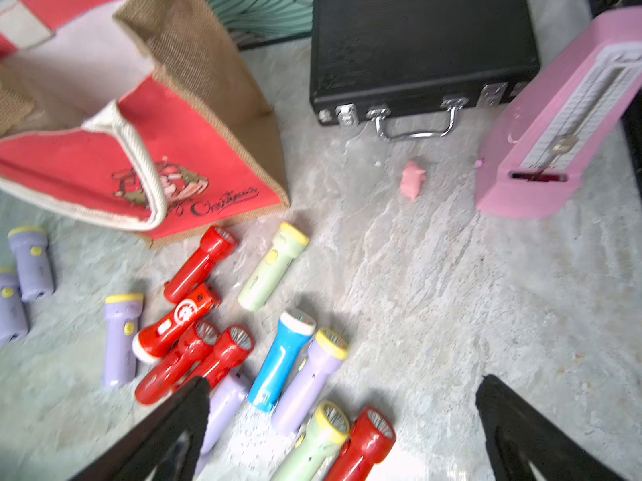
Q: what is distance of pixel (250, 266) to the camera
Tell me briefly.
A: The distance between the lens and pixel (250, 266) is 417mm.
Q: How far does the camera sit from pixel (122, 66)? Tell me briefly.
A: Pixel (122, 66) sits 305mm from the camera.
Q: Determine whether pixel (496, 87) is positioned at a distance of less than 200mm from the camera.
A: no
Q: depth from camera for pixel (361, 355)
Tell me briefly.
A: The picture puts pixel (361, 355) at a depth of 350mm.
Q: Measure pixel (361, 355) to pixel (586, 292), straight line. Tell me briefly.
A: A string stretched from pixel (361, 355) to pixel (586, 292) would measure 279mm.
Q: Answer this for the image: pixel (324, 197) closer to the camera than pixel (196, 433)?
A: no
Q: distance from camera to pixel (586, 292)? Tell me briefly.
A: The camera sees pixel (586, 292) at a depth of 304mm.
Q: In three-dimensional space, how far apart are pixel (250, 266) and pixel (196, 433)? Answer in a sentence.
A: A straight line from pixel (250, 266) to pixel (196, 433) would be 330mm long.
